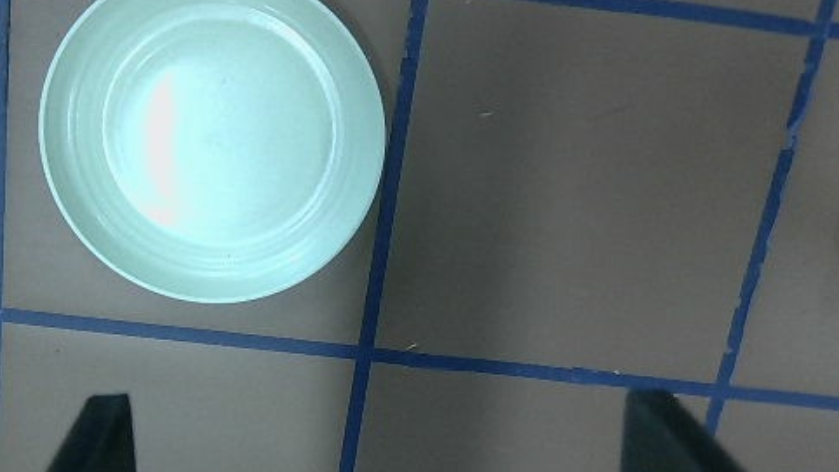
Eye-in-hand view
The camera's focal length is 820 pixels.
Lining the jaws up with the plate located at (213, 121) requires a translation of 3.2 inches to the left and 0.9 inches up.
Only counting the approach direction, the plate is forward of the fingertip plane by 12.9 inches.
